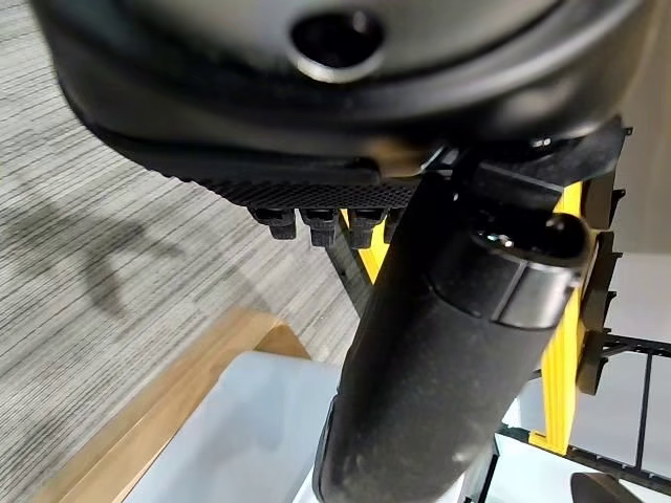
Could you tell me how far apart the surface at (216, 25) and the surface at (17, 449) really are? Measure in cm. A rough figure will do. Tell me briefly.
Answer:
It's about 70 cm.
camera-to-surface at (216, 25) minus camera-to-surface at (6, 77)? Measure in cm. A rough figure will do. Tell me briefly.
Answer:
Roughly -38 cm.
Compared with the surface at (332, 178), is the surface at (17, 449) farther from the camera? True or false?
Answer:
True
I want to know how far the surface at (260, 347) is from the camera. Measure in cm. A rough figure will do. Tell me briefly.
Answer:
Maybe 53 cm.
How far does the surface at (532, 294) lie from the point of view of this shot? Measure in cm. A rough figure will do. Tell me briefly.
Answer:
The camera is 5 cm from the surface at (532, 294).
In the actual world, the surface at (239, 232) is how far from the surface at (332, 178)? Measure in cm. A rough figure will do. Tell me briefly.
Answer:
My estimate is 68 cm.
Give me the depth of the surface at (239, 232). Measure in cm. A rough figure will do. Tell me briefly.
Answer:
It's 69 cm away.
